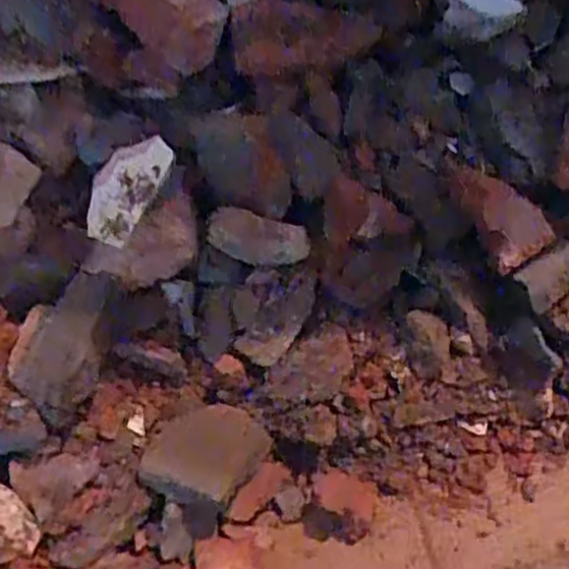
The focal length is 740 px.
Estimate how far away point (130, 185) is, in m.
0.476
